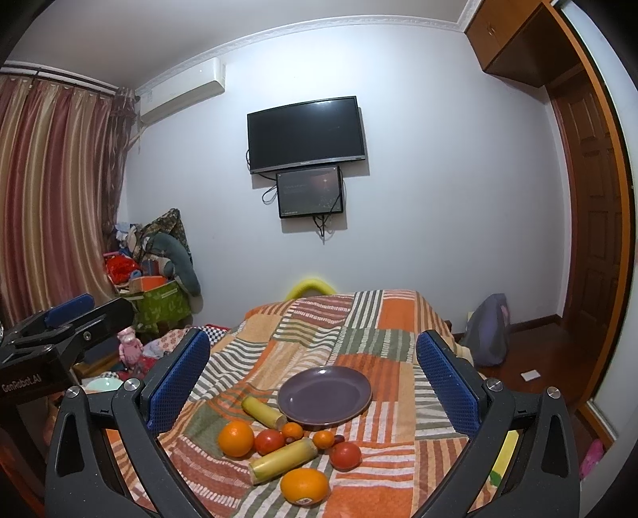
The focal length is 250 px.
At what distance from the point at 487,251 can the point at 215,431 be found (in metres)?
1.739

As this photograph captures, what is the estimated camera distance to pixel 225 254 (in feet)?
5.524

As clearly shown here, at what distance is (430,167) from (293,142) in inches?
34.37

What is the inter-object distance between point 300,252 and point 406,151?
3.109 feet

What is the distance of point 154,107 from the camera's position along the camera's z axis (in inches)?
56.41

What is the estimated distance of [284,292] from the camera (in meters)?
1.658

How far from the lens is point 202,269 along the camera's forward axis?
1741 mm

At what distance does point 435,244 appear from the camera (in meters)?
1.422

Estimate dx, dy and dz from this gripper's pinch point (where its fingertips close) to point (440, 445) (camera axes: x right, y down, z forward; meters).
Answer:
(0.205, 0.254, 0.145)

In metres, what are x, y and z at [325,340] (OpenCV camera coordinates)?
(0.040, 0.216, 0.672)

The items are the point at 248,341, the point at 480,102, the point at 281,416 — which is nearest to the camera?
the point at 281,416

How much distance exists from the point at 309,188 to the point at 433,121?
950mm

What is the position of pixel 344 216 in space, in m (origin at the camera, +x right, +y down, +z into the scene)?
(0.200, -0.297, 1.496)

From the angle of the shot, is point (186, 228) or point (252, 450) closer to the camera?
point (252, 450)

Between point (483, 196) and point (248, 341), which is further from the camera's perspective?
point (483, 196)

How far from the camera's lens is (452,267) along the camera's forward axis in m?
1.426

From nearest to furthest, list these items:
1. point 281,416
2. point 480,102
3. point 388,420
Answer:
point 388,420 < point 281,416 < point 480,102

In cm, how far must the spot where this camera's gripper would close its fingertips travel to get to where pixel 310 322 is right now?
64.8

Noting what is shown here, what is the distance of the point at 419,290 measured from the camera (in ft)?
4.906

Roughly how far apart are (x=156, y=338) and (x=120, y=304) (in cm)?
165.3

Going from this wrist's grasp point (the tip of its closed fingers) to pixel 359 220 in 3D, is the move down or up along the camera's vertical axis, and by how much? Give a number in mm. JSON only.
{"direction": "up", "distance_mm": 308}

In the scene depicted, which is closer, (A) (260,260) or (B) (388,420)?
(B) (388,420)

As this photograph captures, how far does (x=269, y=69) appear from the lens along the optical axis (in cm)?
137.2

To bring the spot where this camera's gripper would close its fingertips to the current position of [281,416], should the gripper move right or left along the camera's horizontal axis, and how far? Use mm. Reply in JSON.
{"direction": "left", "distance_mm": 55}

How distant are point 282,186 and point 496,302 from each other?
152.1cm

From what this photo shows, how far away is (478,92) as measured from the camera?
3.718 feet

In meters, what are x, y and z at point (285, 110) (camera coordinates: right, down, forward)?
(-0.168, -0.988, 1.355)
